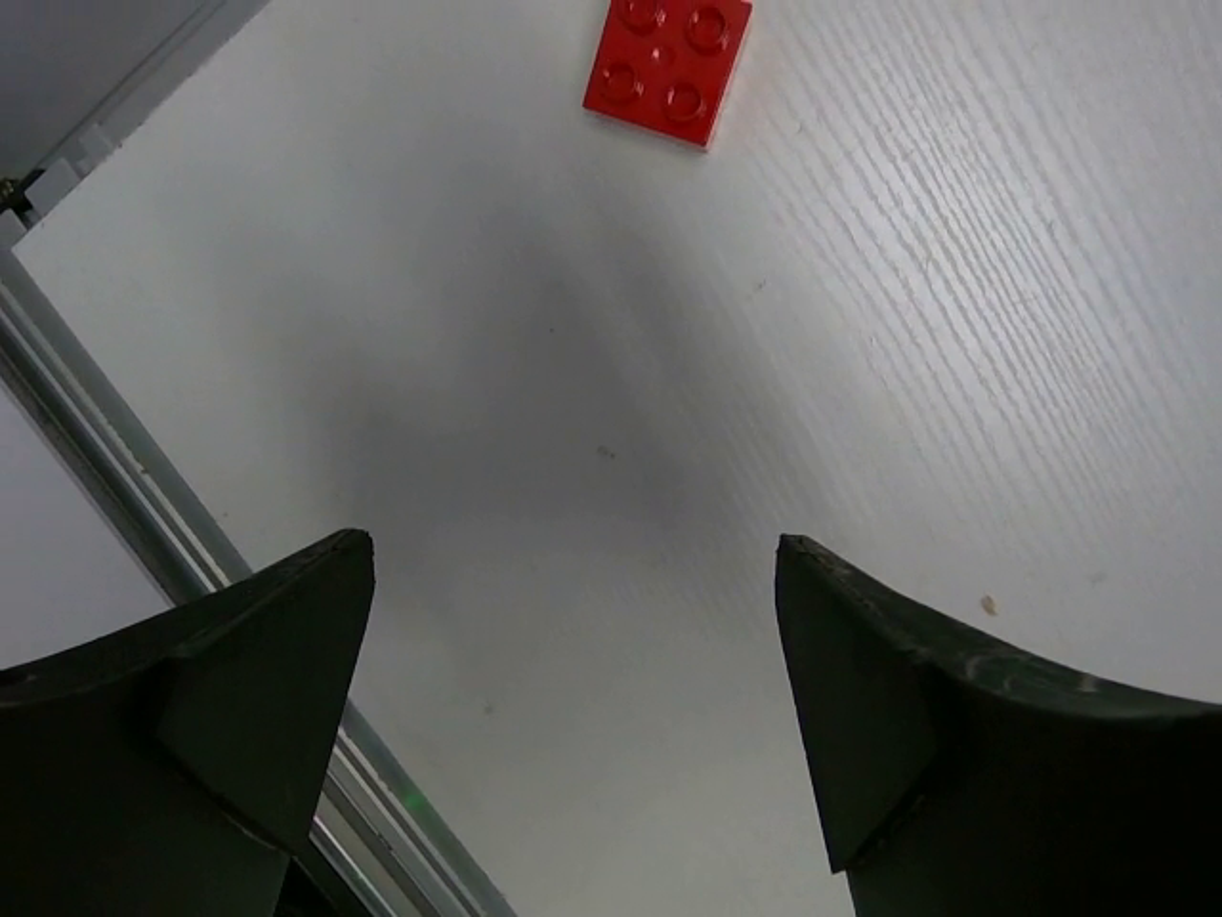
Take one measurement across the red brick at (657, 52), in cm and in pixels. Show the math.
True size: about 3.2 cm
Endpoints: (602, 34), (729, 76)
Size in the image = sqrt((729 - 602)^2 + (76 - 34)^2) = 134 px
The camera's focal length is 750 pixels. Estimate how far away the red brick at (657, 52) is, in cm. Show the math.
Depth = focal length * true size / size in the image = 750 * 3.2 / 134 = 17.9 cm
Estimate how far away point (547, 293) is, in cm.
21.4
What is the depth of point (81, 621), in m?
0.278
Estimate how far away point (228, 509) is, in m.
0.257
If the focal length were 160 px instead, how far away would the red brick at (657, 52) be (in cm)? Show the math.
Depth = focal length * true size / size in the image = 160 * 3.2 / 134 = 3.8 cm
